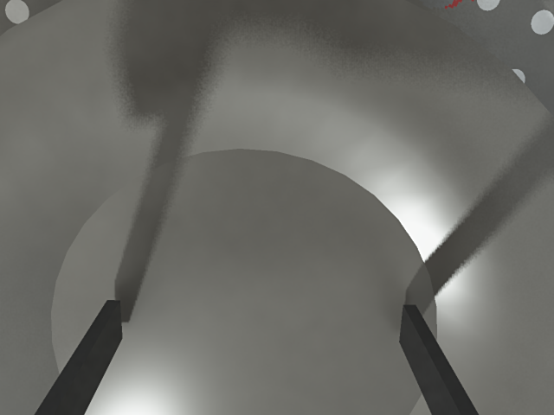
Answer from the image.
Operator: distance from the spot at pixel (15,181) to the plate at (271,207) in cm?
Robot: 6.1 cm
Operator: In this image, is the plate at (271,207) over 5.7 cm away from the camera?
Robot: yes
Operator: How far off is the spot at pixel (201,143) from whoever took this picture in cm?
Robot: 12.8 cm
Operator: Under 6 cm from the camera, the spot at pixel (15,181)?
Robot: no
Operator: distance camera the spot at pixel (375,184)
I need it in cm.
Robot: 13.1 cm
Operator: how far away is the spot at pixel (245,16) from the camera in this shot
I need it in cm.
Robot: 11.1 cm
